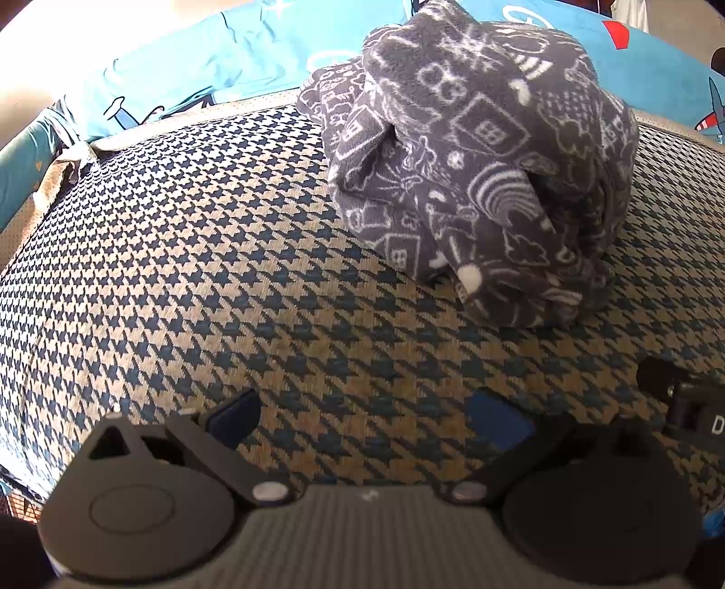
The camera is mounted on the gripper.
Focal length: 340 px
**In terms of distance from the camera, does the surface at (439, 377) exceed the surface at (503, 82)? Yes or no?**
yes

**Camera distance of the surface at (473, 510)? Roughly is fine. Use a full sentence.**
From where the picture was taken, the surface at (473, 510) is about 5 centimeters away.

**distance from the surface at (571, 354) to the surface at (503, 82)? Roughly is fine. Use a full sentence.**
A string stretched from the surface at (571, 354) to the surface at (503, 82) would measure 15 centimeters.

